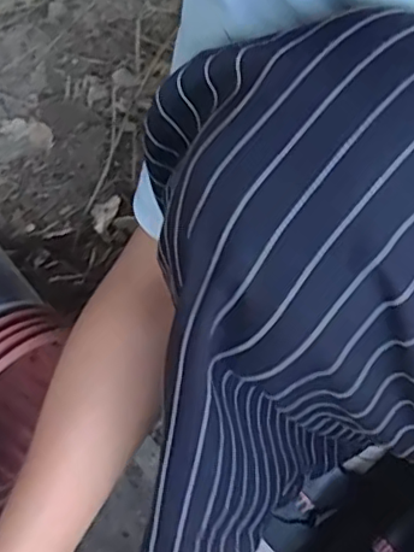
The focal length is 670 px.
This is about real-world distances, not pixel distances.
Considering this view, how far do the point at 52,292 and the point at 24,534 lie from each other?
37.3cm

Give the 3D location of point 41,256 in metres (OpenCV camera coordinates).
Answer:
(-0.184, -0.022, 0.740)

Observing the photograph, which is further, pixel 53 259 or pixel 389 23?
pixel 53 259

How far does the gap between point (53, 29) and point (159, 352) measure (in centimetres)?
73.3

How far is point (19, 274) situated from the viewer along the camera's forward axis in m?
0.715

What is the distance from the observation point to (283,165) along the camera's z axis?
216 millimetres

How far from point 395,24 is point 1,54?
0.825 metres

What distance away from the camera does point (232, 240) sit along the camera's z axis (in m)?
0.224

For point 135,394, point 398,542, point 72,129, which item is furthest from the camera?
point 72,129

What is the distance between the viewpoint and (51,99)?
2.889ft

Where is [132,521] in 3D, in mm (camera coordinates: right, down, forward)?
(-62, 204, 569)

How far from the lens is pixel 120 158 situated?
839 mm

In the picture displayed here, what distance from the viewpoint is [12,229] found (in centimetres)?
76.0

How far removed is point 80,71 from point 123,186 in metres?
0.223

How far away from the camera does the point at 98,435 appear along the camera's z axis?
0.378 m

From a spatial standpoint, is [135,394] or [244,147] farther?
[135,394]

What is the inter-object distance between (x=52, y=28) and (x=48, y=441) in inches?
29.82

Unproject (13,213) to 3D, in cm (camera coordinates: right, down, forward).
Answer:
(-22.5, -7.2, 77.2)

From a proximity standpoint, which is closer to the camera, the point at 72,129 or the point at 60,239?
the point at 60,239

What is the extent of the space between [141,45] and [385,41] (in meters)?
0.797

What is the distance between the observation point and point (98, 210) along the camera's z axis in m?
0.784

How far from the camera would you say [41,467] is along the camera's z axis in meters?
0.384

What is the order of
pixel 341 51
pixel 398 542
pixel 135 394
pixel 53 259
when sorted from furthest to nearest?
pixel 53 259, pixel 398 542, pixel 135 394, pixel 341 51
